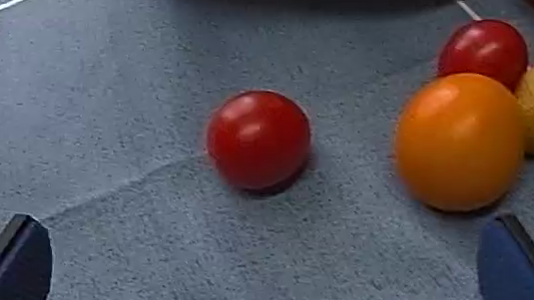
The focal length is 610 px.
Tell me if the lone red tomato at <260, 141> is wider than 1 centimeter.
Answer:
Yes.
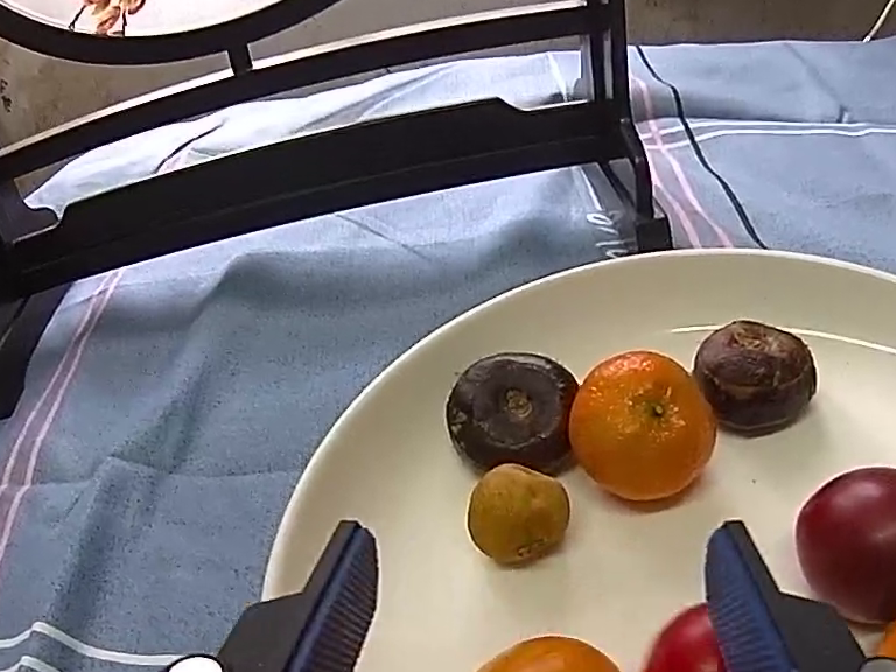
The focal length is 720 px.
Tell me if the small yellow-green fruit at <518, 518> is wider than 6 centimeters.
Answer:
No.
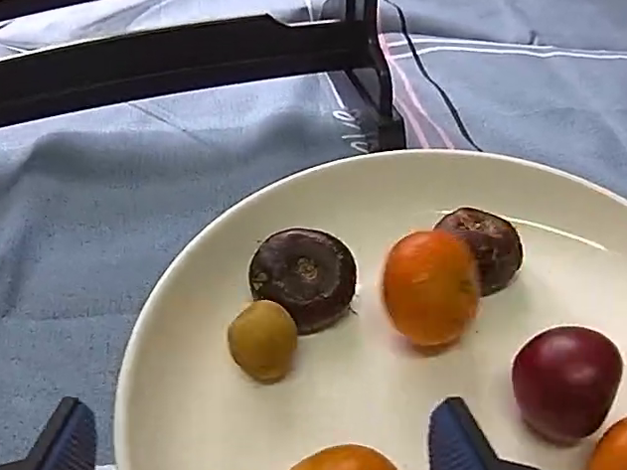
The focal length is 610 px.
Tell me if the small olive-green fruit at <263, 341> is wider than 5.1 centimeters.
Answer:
No.
